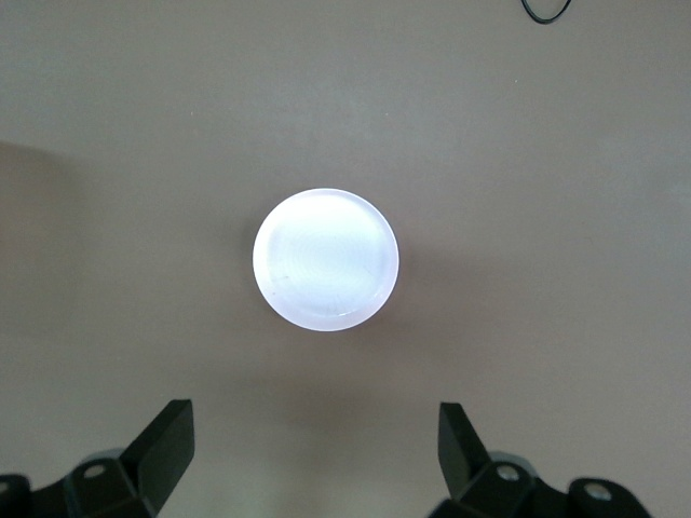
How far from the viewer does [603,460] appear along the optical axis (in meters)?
0.592

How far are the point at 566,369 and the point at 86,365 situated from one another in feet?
2.187

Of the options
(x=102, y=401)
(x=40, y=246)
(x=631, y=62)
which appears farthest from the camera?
(x=102, y=401)

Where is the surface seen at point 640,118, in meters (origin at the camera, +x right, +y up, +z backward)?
(0.357, 0.174, -0.505)

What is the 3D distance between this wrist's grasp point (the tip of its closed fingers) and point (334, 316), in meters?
0.388

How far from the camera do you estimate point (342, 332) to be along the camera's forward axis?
0.566m

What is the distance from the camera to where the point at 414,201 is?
0.530 m

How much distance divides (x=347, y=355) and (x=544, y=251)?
0.294 m

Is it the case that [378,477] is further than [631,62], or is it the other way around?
[378,477]

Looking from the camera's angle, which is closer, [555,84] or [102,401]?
[555,84]

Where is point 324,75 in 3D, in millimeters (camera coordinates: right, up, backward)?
(-29, 225, -504)

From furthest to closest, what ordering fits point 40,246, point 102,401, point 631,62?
point 102,401 > point 40,246 > point 631,62

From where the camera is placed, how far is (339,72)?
0.503 meters

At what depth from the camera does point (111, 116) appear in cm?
51.8

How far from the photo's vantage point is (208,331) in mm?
570

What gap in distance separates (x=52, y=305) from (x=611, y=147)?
761 mm

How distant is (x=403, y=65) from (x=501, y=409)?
1.556 ft

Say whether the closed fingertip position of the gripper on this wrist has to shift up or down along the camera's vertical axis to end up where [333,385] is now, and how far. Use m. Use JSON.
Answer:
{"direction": "down", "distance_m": 0.114}

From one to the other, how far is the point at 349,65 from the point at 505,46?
0.614 feet

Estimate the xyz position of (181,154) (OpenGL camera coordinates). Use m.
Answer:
(-0.210, 0.134, -0.525)

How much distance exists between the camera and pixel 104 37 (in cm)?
50.0

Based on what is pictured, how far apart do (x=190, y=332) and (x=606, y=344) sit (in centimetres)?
56.5

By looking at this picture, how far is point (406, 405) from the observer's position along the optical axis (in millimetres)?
583

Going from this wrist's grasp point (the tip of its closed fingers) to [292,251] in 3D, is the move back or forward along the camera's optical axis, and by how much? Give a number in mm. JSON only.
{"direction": "forward", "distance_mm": 376}

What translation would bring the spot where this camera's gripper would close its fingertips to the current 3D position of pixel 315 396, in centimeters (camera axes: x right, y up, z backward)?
(-3.5, -13.0, -42.0)

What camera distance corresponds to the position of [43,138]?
0.525 metres
